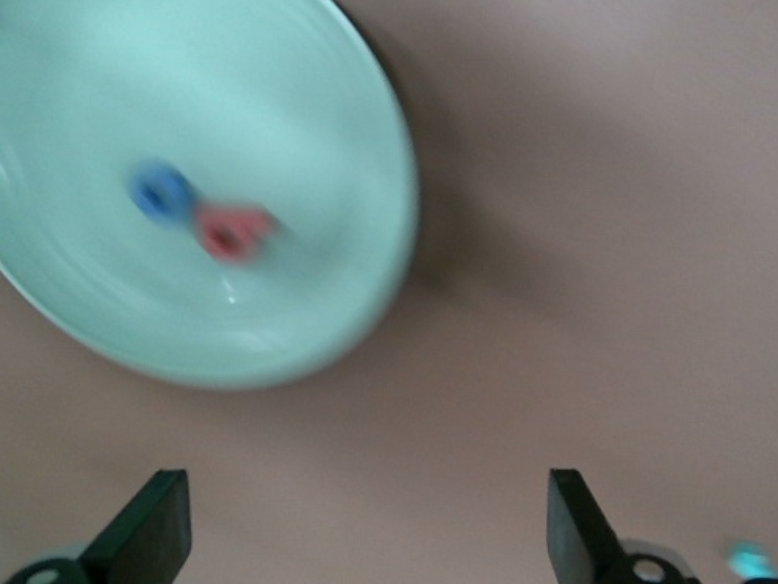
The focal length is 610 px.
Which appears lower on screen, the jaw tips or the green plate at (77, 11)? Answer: The jaw tips are lower in the shot.
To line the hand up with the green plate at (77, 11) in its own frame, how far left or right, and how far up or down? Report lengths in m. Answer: The gripper should go 0.123 m left and 0.151 m up.
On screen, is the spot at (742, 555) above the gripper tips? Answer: No.
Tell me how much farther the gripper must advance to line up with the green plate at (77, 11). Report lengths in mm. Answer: Close to 90 mm.
